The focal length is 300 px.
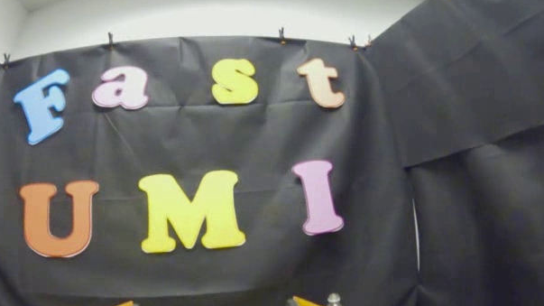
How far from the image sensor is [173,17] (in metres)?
1.083

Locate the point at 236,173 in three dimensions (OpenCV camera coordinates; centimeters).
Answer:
(-8.8, 6.0, 74.4)

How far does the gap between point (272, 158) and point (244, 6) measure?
890 mm

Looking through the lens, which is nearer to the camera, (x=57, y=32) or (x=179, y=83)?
(x=179, y=83)

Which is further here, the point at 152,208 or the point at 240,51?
the point at 240,51

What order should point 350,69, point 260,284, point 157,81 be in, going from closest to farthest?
point 260,284 → point 157,81 → point 350,69

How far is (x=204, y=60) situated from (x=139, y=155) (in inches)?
14.96

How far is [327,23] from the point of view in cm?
123.4

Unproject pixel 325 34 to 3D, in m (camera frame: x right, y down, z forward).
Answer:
(0.251, -0.592, 1.188)

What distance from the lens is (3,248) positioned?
0.497 m

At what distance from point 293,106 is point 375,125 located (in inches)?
10.98

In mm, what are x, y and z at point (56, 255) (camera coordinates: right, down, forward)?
(-529, 278, 548)

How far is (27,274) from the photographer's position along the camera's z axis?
0.504 metres

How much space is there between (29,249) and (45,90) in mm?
550

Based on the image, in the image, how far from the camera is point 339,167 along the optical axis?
80.9cm

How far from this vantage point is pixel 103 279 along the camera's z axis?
561 mm

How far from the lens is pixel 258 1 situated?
4.045 ft

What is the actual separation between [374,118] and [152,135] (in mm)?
672

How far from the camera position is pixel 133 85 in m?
0.757

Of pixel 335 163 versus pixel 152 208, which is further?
pixel 335 163

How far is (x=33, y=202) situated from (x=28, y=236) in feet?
0.346

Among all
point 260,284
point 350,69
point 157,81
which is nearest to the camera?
point 260,284

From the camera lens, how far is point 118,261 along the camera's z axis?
59.0 centimetres
